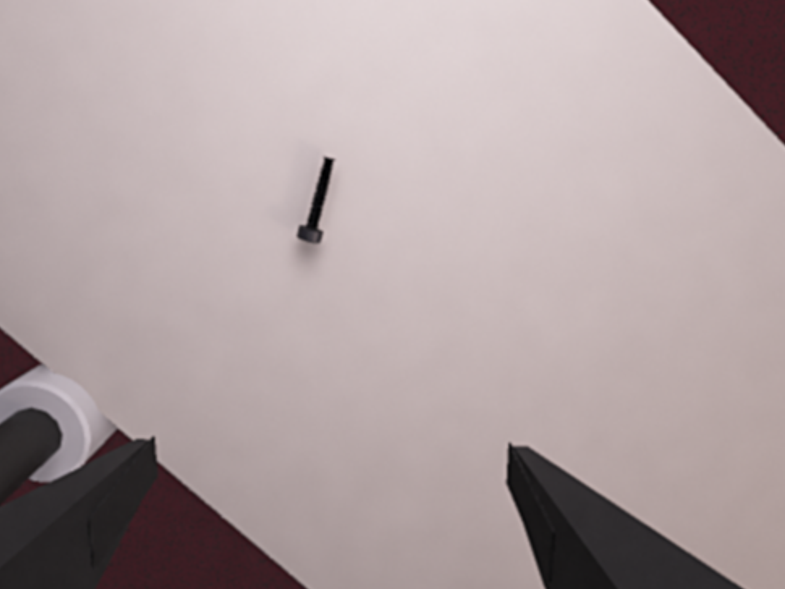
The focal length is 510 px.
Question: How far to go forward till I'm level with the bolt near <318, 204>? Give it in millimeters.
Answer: 256 mm

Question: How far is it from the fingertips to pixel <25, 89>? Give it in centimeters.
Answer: 38.9 cm

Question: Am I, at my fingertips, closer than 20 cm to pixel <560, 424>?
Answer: Nope

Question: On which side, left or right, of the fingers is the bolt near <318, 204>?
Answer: Left

